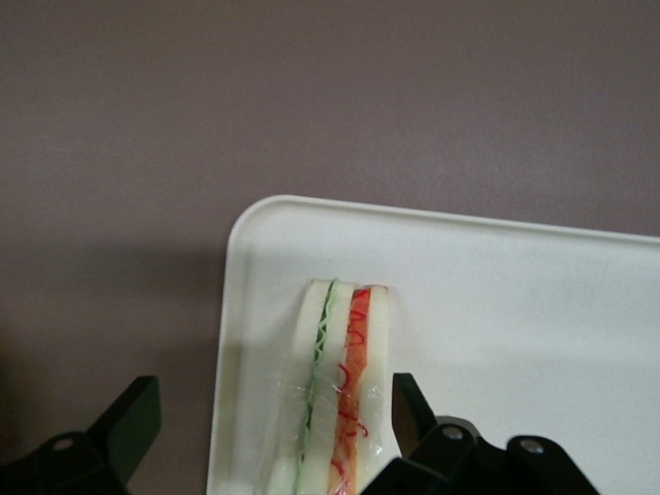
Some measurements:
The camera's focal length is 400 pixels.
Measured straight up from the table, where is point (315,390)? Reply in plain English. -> Its height is 2.2 in.
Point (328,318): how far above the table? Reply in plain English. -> It's 1.2 in up.
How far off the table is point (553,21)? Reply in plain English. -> It's 0.0 in up.
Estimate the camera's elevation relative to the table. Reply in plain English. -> It's 9.7 in up.
